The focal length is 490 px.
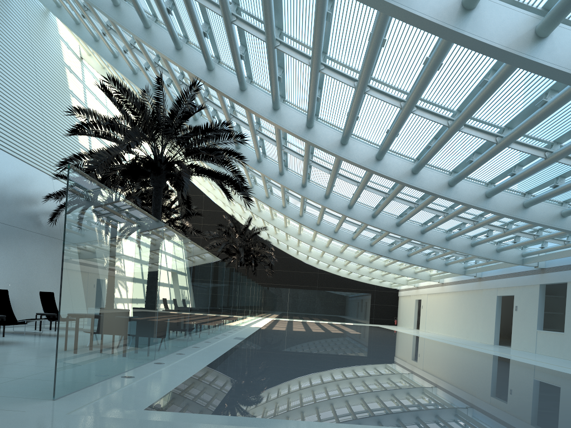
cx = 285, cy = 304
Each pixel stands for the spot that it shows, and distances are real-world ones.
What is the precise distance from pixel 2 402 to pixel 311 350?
9.75 meters

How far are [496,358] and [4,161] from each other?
56.2ft

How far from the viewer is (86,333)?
6151mm

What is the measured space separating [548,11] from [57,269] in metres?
17.3

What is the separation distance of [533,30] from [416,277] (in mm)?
24921

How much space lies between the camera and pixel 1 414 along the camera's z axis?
4.66 metres

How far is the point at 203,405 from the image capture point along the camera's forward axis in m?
5.82

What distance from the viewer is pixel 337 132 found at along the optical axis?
12120 mm

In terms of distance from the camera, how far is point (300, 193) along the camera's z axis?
59.8 ft

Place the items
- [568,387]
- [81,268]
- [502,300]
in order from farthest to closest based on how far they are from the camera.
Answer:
[502,300], [568,387], [81,268]

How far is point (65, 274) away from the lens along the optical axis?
216 inches

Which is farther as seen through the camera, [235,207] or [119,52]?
[235,207]

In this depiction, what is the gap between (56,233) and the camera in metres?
18.8

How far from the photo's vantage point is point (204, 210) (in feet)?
142

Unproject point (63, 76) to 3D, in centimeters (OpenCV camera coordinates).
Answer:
(-999, -1027, 2190)

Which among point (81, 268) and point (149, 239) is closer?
point (81, 268)

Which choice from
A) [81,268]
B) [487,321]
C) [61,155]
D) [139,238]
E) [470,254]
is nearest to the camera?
[81,268]

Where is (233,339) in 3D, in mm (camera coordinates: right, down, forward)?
(-1727, 1162, 16273)

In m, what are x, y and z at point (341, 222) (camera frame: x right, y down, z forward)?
(2.44, -3.59, 21.17)

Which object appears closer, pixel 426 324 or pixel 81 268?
pixel 81 268

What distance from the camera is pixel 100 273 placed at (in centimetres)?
647

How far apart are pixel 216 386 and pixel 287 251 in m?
35.9

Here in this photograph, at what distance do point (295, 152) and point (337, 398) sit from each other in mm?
10409
